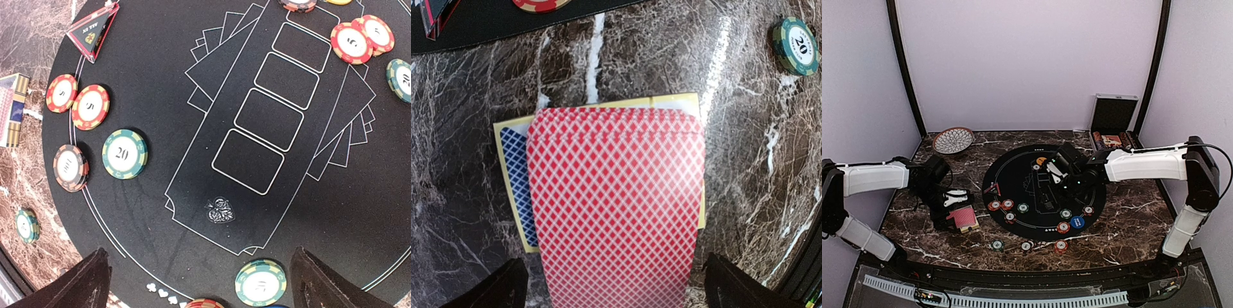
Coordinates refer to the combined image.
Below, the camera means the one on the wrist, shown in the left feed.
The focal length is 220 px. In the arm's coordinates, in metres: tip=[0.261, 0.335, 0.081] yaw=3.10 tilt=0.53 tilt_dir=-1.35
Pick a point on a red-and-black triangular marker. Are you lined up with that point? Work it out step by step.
Red-and-black triangular marker: at (94, 29)
Going straight down, the gripper lands at: (214, 229)
Offset right in the picture ≈ -0.117 m
Offset up in the picture ≈ 0.186 m
Picture right, in the arm's axes = (cos(yaw), sin(yaw)) = (cos(3.10), sin(3.10)) = (-0.999, 0.042)
Picture up, in the arm's axes = (-sin(yaw), cos(yaw)) = (-0.042, -0.999)
Move = offset right × picture right + offset up × picture up = -0.117 × (-0.999, 0.042) + 0.186 × (-0.042, -0.999) = (0.109, -0.191) m
New position = tip + move = (0.261, 0.335) + (0.109, -0.191) = (0.370, 0.144) m
Distance to move = √(0.109² + (-0.191)²) = 0.220 m
Lined up (within 0.02 m)? 0.220 ≥ 0.02, so no
